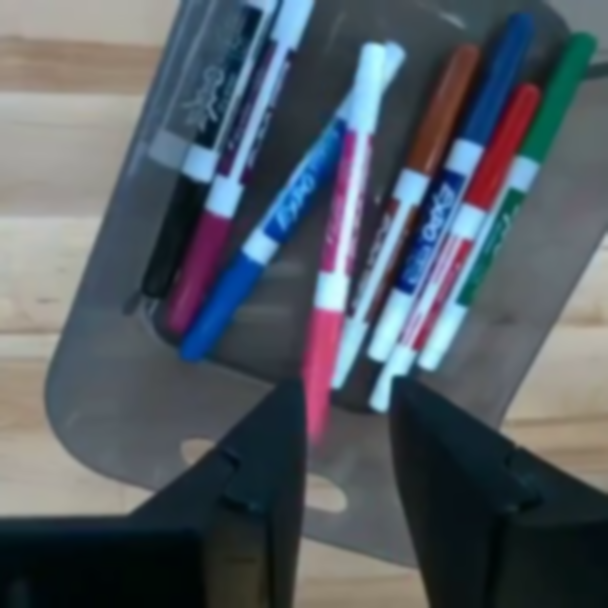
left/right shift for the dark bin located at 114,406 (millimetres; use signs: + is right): -88
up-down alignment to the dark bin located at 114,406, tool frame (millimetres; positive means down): +65
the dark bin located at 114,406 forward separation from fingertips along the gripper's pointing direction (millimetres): 103
